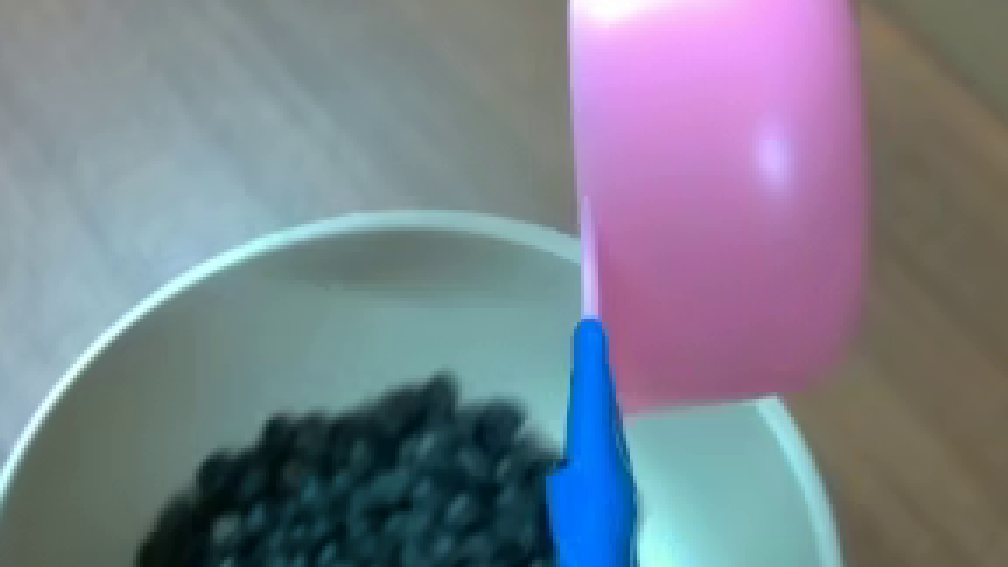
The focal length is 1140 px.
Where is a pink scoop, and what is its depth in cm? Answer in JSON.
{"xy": [712, 12], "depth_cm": 12.8}
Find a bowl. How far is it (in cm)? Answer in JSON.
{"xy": [383, 299], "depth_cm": 27.7}
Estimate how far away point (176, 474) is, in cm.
26.7
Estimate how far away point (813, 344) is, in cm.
13.7
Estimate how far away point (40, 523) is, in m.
0.23
